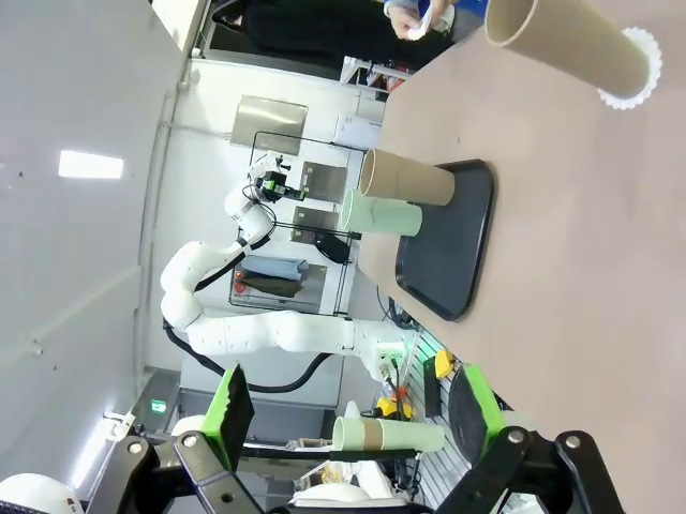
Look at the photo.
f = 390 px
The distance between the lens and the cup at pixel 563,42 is 9.7 inches.
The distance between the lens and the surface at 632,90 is 10.9 inches.
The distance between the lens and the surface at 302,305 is 179.3 inches.
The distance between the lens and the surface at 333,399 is 189.5 inches.
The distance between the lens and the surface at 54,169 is 81.2 inches.
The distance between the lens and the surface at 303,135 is 167.6 inches.
